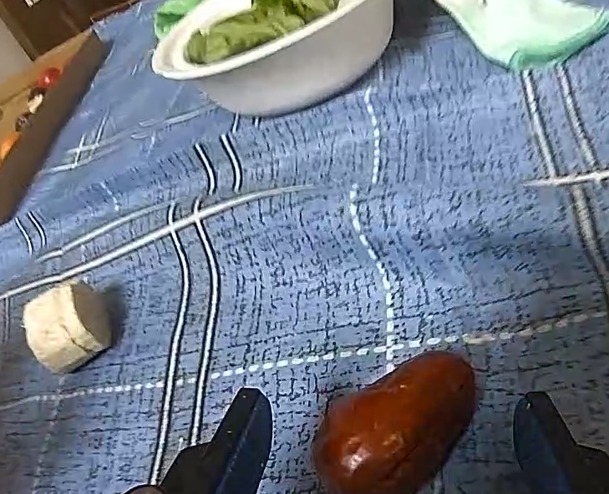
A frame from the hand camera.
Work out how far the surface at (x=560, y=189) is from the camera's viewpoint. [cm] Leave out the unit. 13.2
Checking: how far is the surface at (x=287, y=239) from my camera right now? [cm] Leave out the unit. 18.9
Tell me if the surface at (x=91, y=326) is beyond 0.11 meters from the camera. Yes
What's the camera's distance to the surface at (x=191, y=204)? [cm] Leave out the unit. 22.5
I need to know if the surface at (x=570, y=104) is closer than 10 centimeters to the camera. No
